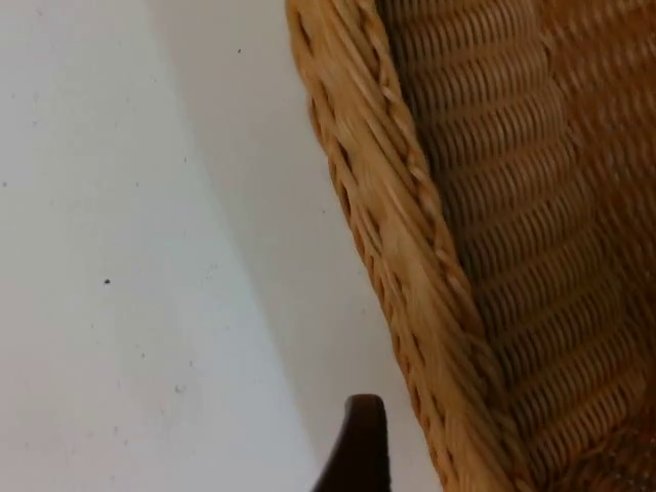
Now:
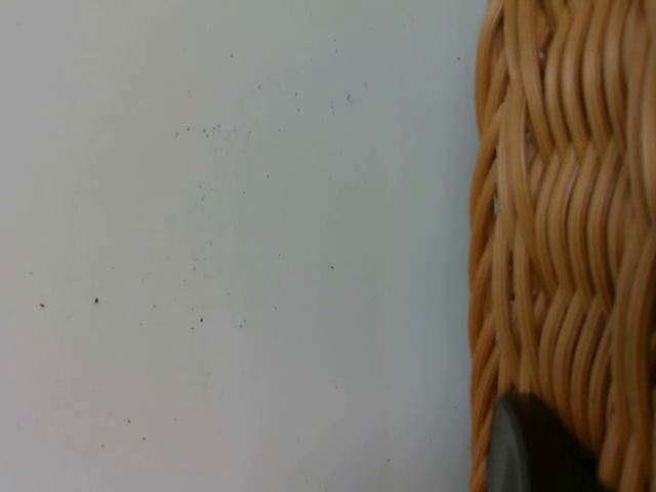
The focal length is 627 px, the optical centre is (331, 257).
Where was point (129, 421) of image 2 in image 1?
out of view
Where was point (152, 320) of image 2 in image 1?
out of view
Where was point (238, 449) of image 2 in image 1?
out of view
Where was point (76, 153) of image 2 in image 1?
out of view
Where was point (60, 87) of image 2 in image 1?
out of view
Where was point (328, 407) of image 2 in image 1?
out of view
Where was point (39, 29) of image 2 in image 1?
out of view
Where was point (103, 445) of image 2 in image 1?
out of view
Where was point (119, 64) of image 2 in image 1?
out of view
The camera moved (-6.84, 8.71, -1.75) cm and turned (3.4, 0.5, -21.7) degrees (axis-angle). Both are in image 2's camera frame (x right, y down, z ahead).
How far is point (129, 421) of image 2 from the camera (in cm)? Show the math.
Match in image 1: out of view, so can't triangulate
Depth by eye ≈ 19.1 cm
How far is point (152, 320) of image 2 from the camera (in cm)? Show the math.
Match in image 1: out of view, so can't triangulate
Depth by eye ≈ 19.3 cm
